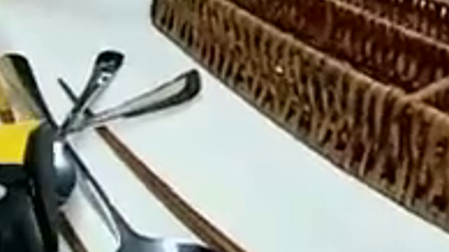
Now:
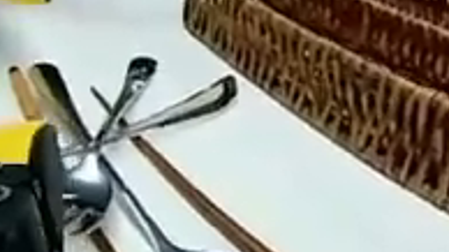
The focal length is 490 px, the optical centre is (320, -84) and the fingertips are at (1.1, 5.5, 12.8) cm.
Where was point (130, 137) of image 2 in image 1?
[95, 127]
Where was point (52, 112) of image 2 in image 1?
[21, 102]
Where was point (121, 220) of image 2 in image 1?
[84, 207]
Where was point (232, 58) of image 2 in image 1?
[197, 54]
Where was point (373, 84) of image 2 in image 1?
[332, 80]
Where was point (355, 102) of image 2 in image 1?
[315, 98]
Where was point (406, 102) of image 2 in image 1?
[363, 98]
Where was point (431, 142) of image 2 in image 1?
[388, 137]
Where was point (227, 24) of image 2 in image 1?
[193, 19]
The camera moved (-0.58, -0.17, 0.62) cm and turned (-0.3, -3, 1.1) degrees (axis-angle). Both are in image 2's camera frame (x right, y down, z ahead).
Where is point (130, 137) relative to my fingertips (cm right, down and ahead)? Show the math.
In image 1: (95, 127)
Lens distortion: too large to triangulate
Depth by eye ≈ 21.2 cm
Right of the camera ≈ -9.4 cm
Down from the camera ≈ 11.0 cm
From the fingertips = (right, down, depth) - fingertips = (-9.4, 11.0, 21.2) - (1.1, 5.5, 12.8) = (-10.5, 5.5, 8.4) cm
Is that point where the fingertips would close? no
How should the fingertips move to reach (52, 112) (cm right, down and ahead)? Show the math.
In image 1: (21, 102)
Lens distortion: too large to triangulate
Depth by eye ≈ 20.4 cm
Right of the camera ≈ -13.4 cm
Down from the camera ≈ 9.8 cm
From the fingertips = (right, down, depth) - fingertips = (-13.4, 9.8, 20.4) - (1.1, 5.5, 12.8) = (-14.5, 4.3, 7.6) cm
Is that point where the fingertips would close? no
